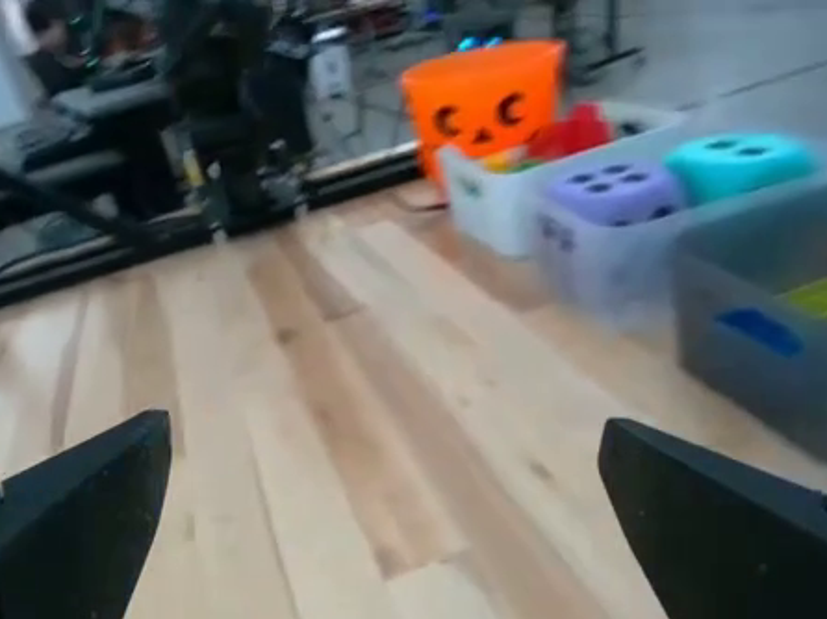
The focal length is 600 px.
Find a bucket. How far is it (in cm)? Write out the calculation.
Location: (483, 93)
Opposite edges: (415, 126), (557, 91)
Apparent size = √((557 − 415)² + (126 − 91)²) = 146 px
Actual size ≈ 15.4 cm
Distance from the camera = focal length × actual size / apparent size = 600 × 15.4 / 146 = 63.3 cm
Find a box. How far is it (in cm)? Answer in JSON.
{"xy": [770, 354], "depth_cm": 29.5}
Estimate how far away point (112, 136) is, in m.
1.11
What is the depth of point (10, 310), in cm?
70.2
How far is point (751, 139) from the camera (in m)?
0.44
